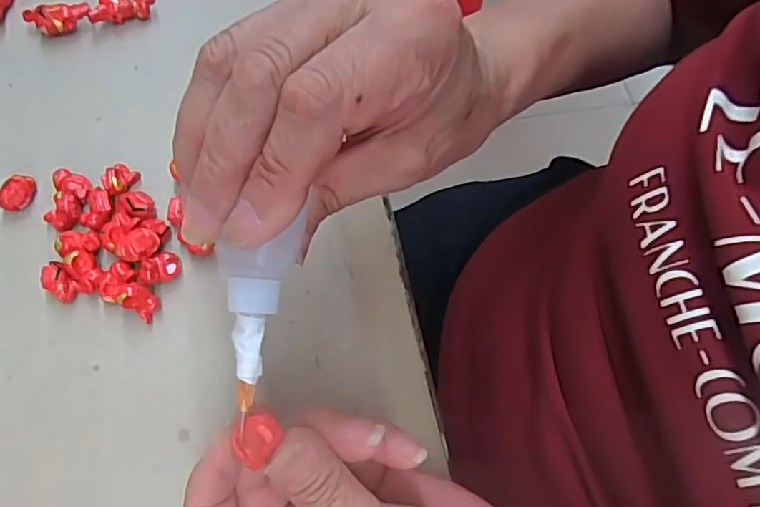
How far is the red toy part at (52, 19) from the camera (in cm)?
33.3
